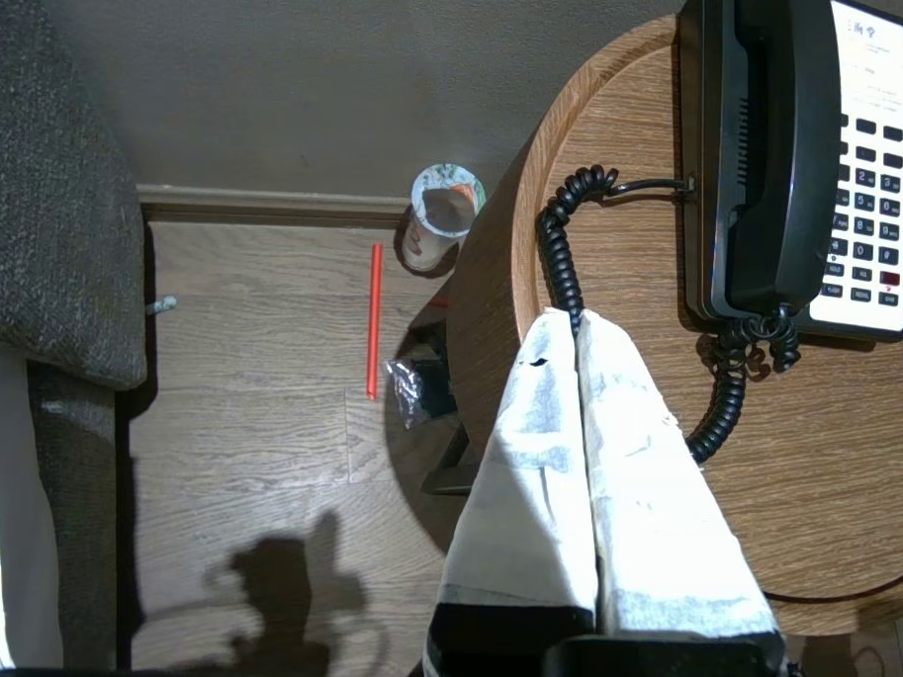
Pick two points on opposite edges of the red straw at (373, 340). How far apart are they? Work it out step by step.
Actual size ≈ 23.1 cm
Edge pixels: (371, 399), (377, 243)
Size in pixels = √((377 − 371)² + (399 − 243)²) = 156 px
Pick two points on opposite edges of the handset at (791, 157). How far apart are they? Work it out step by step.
Actual size ≈ 4.5 cm
Edge pixels: (748, 156), (837, 159)
Size in pixels = √((837 − 748)² + (159 − 156)²) = 89 px
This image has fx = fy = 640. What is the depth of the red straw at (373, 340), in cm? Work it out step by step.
Distance from the camera = focal length × actual size ÷ size in pixels = 640 × 23.1 ÷ 156 = 94.8 cm
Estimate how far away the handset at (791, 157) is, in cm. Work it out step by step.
Distance from the camera = focal length × actual size ÷ size in pixels = 640 × 4.5 ÷ 89 = 32.4 cm
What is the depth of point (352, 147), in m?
0.74
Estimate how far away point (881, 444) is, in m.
0.41
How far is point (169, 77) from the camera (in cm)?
56.8
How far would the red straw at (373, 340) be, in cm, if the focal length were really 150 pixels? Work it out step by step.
Distance from the camera = focal length × actual size ÷ size in pixels = 150 × 23.1 ÷ 156 = 22.2 cm
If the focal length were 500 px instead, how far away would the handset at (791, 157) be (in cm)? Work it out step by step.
Distance from the camera = focal length × actual size ÷ size in pixels = 500 × 4.5 ÷ 89 = 25.3 cm
